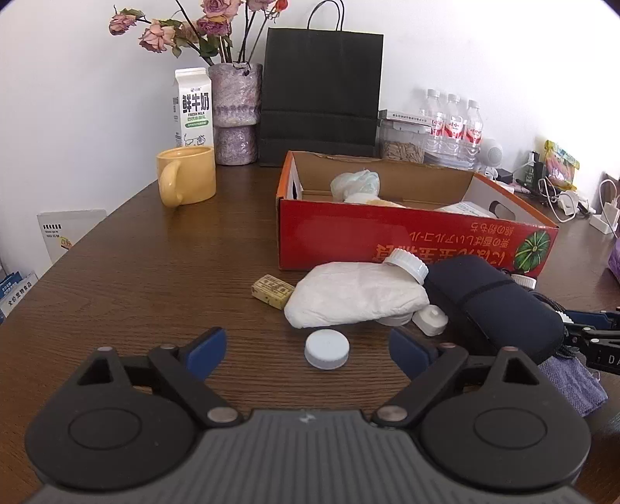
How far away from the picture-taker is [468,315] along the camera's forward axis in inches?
7.17

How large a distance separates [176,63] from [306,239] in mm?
692

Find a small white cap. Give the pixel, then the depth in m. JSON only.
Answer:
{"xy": [326, 349], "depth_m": 0.184}

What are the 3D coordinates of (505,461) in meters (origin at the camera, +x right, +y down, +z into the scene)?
(0.038, 0.040, 0.036)

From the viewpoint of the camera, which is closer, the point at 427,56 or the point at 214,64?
the point at 214,64

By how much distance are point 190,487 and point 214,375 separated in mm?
148

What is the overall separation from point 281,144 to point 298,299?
0.490 metres

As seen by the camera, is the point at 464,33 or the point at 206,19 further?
the point at 464,33

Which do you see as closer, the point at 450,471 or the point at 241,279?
the point at 450,471

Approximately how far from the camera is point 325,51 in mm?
507

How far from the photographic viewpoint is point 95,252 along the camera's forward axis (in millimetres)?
289

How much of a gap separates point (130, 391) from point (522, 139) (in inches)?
40.53

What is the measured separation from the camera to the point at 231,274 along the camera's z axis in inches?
10.64

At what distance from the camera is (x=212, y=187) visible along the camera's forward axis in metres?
0.440

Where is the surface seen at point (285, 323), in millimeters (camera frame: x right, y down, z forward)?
(-18, 49, 217)

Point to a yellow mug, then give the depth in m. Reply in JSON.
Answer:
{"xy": [188, 178], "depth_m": 0.394}

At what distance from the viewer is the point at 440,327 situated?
20.4 cm

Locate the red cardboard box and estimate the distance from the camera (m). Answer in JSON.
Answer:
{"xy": [388, 244], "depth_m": 0.258}

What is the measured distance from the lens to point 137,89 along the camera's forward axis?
60.7 cm

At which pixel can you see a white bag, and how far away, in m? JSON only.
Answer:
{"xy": [357, 295], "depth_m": 0.218}

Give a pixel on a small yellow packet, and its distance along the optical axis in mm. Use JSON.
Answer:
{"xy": [272, 291], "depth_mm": 230}

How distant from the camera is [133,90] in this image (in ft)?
1.992
